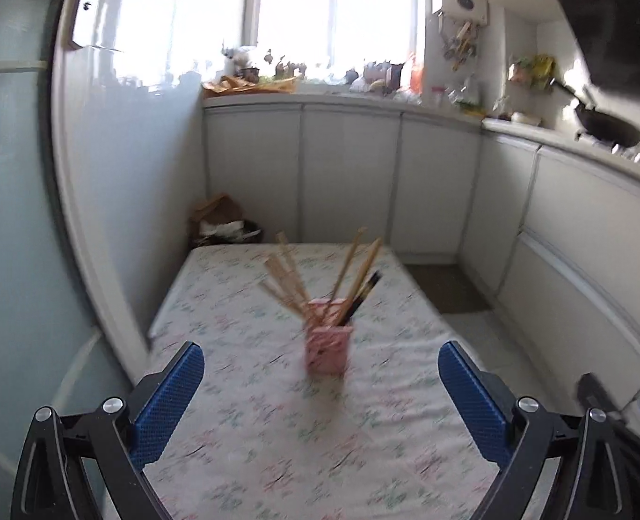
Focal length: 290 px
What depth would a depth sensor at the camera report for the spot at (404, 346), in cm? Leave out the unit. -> 51
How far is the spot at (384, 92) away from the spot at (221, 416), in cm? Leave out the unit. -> 158
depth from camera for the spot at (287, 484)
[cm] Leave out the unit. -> 28
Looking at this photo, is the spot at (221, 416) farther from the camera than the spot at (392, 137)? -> No.
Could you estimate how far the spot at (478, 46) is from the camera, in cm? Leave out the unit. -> 123
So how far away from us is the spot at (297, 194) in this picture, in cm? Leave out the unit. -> 117
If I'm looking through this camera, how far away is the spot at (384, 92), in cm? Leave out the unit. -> 134
